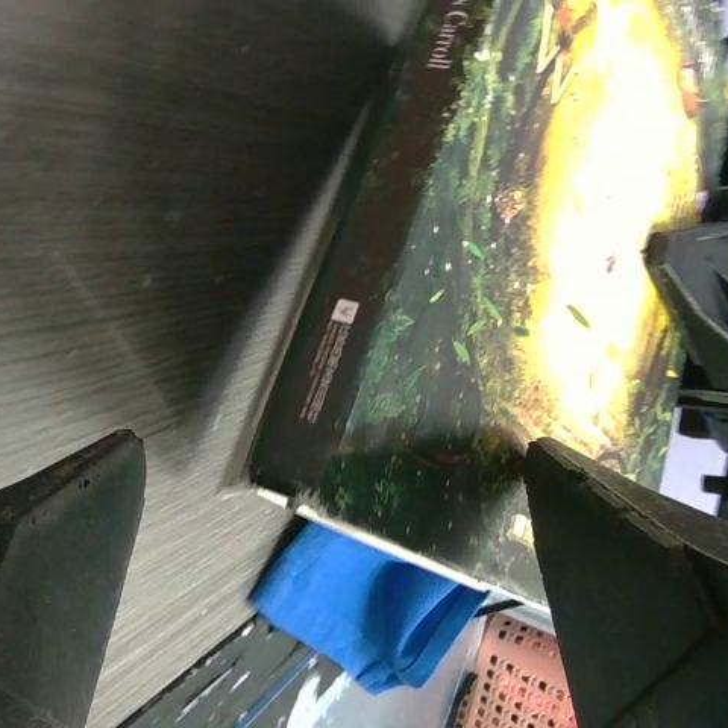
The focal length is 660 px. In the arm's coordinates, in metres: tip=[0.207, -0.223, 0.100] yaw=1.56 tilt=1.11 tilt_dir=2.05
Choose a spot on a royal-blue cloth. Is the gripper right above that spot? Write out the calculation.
Royal-blue cloth: pixel (372, 610)
Going straight down, the gripper lands at: (331, 446)
Gap right in the picture: about 0.182 m
Gap up in the picture: about -0.247 m
Picture right, in the arm's axes = (cos(yaw), sin(yaw)) = (cos(1.56), sin(1.56)) = (0.011, 1.000)
Picture up, in the arm's axes = (-sin(yaw), cos(yaw)) = (-1.000, 0.011)
Move = gap right * picture right + gap up * picture up = 0.182 * (0.011, 1.000) + (-0.247) * (-1.000, 0.011) = (0.249, 0.179) m
Target = tip + move = (0.207, -0.223) + (0.249, 0.179) = (0.456, -0.044) m
Distance to move = sqrt(0.249^2 + 0.179^2) = 0.307 m
Lined up (within 0.02 m)? 0.307 >= 0.02, so no
